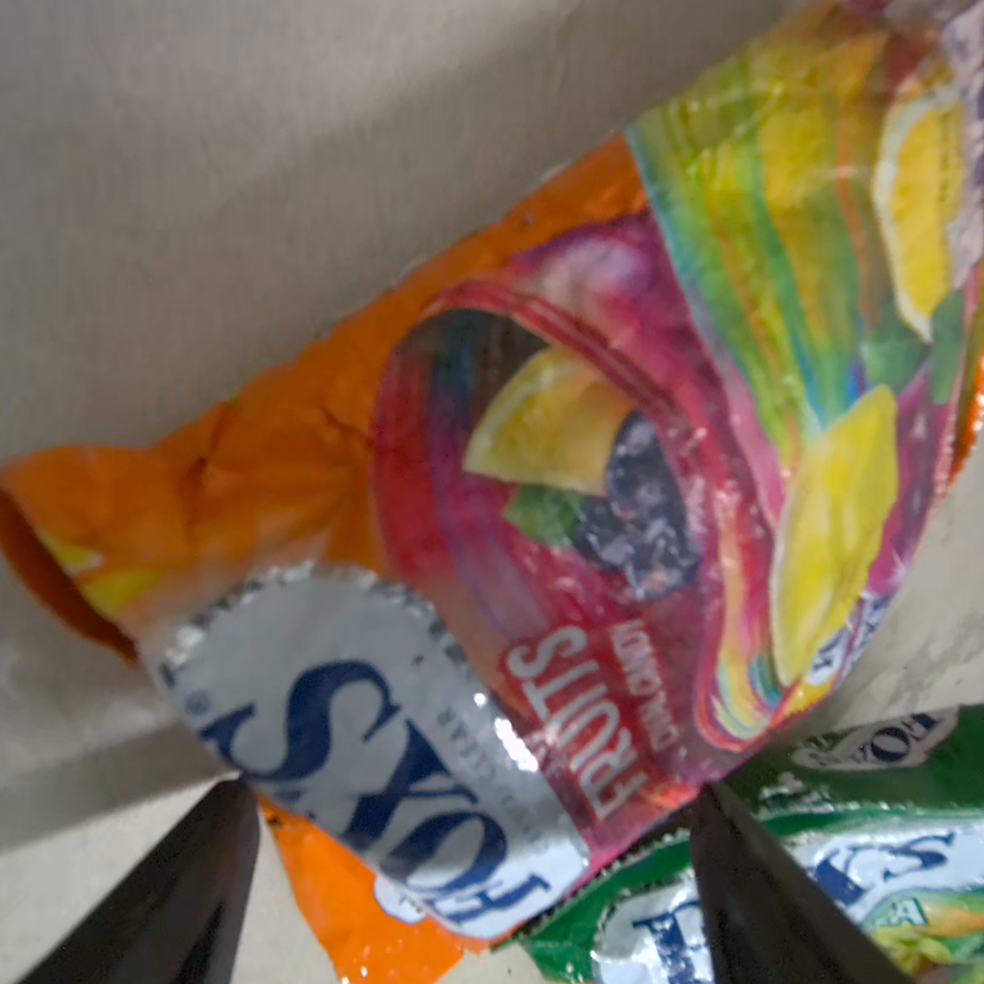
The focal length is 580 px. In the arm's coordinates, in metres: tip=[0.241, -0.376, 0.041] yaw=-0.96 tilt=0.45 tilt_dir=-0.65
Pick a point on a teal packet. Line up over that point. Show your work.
Teal packet: at (897, 805)
Spot straight below the gripper: (476, 813)
Gap right in the image ≈ 0.097 m
Gap up in the image ≈ -0.027 m
Image right, in the arm's axes = (cos(yaw), sin(yaw)) = (cos(-0.96), sin(-0.96)) = (0.574, -0.819)
Image up, in the arm's axes = (-sin(yaw), cos(yaw)) = (0.819, 0.574)
Move = gap right × image right + gap up × image up = 0.097 × (0.574, -0.819) + (-0.027) × (0.819, 0.574) = (0.034, -0.095) m
Goal = tip + move = (0.241, -0.376) + (0.034, -0.095) = (0.275, -0.471) m
Distance to move = √(0.034² + (-0.095)²) = 0.101 m
Lined up before moving (within 0.02 m)? 0.101 ≥ 0.02, so no
